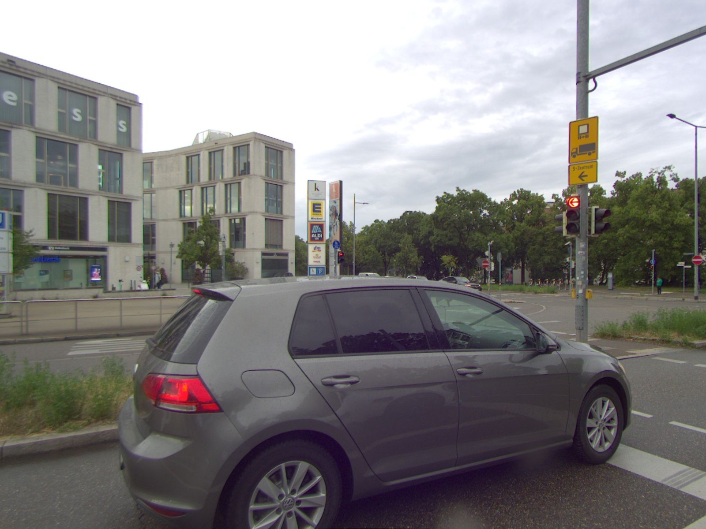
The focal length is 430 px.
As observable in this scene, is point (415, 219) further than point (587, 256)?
Yes

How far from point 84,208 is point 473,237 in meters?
44.0

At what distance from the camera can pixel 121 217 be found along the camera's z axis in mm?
38245

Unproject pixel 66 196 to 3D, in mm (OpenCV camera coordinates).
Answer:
(-22313, -5086, 34857)

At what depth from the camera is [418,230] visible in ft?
219

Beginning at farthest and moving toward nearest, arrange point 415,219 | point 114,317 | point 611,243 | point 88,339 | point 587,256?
point 415,219 → point 611,243 → point 587,256 → point 114,317 → point 88,339

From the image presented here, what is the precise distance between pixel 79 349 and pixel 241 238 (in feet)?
135

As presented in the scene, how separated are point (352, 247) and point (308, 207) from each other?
449 inches

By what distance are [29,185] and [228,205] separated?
20521 millimetres

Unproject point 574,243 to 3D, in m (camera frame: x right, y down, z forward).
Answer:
(32.26, -2.96, 61.93)

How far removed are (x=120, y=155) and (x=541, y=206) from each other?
60127 millimetres

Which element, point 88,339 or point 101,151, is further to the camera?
point 101,151

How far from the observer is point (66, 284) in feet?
79.3

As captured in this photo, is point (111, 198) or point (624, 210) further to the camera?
point (624, 210)

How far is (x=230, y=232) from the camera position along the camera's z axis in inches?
2016

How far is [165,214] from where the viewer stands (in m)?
56.8

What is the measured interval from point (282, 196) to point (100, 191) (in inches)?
793

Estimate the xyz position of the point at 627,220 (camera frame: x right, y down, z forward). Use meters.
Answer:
(30.99, -4.74, 47.84)

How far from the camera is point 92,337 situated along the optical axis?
1155 cm

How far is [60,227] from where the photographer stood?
126 ft

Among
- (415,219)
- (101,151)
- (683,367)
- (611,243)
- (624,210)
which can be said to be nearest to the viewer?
(683,367)

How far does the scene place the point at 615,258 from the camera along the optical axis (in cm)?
5158

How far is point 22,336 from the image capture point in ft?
36.9
